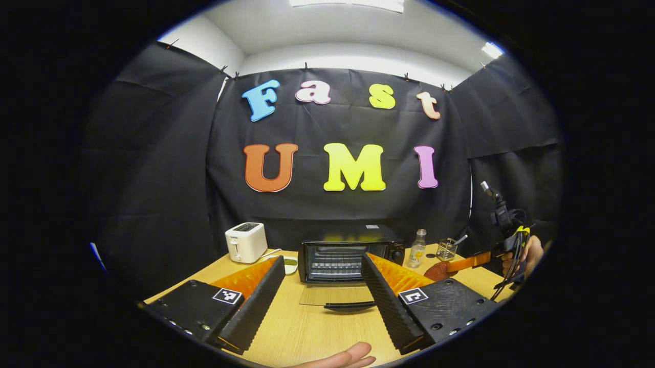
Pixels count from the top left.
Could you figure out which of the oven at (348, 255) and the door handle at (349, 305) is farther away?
The oven, I'd say.
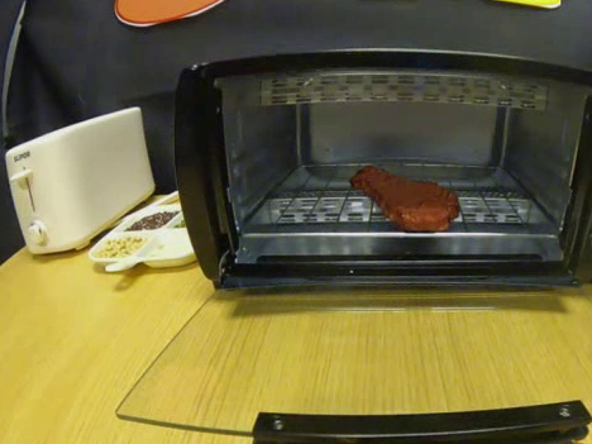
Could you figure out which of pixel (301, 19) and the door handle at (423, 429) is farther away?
Pixel (301, 19), I'd say.
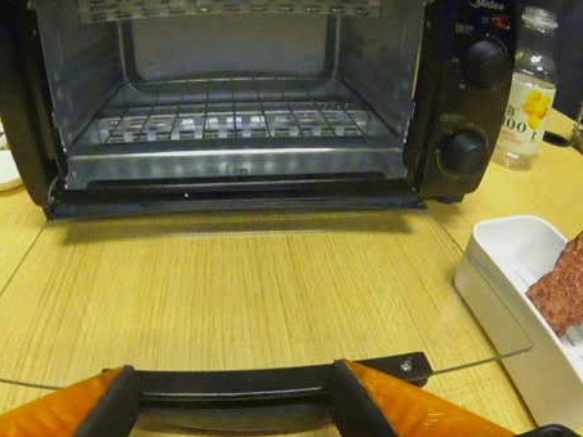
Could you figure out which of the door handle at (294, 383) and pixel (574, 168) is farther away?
Pixel (574, 168), I'd say.
